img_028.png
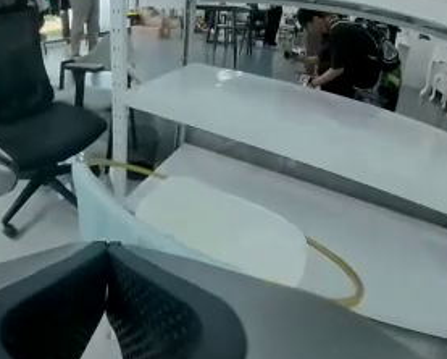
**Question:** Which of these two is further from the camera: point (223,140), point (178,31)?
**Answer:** point (178,31)

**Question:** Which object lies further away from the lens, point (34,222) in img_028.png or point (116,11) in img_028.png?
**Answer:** point (34,222) in img_028.png

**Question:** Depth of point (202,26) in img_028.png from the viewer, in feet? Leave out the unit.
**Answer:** 15.7

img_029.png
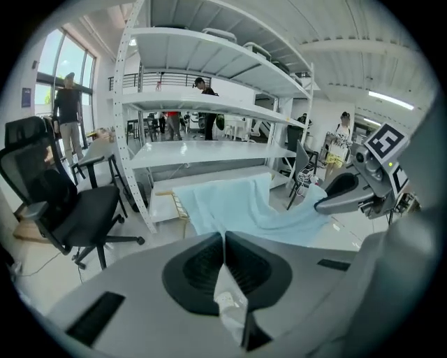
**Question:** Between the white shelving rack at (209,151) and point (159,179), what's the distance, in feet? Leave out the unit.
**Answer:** 2.6

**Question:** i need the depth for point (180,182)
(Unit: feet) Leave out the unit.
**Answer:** 3.9

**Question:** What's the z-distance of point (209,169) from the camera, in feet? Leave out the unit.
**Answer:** 4.9

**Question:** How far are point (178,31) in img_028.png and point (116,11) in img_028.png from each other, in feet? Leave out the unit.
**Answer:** 18.7

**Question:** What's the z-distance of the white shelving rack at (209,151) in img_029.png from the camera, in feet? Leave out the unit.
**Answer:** 2.7

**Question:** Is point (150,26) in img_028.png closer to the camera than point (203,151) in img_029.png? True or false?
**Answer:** False.

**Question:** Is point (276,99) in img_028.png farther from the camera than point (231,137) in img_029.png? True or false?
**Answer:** False.

